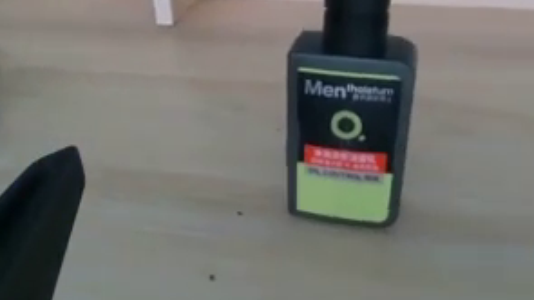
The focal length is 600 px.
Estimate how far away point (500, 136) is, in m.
0.415
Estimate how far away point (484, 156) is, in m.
0.393
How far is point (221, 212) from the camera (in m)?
0.351
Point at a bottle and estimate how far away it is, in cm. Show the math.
Position in the image: (350, 62)
Edge pixels: (288, 87), (411, 100)
Apparent size = √((411 - 288)² + (100 - 87)²) = 124 px
Physical size ≈ 6.0 cm
Distance from the camera = focal length · physical size / apparent size = 600 · 6.0 / 124 = 29.0 cm
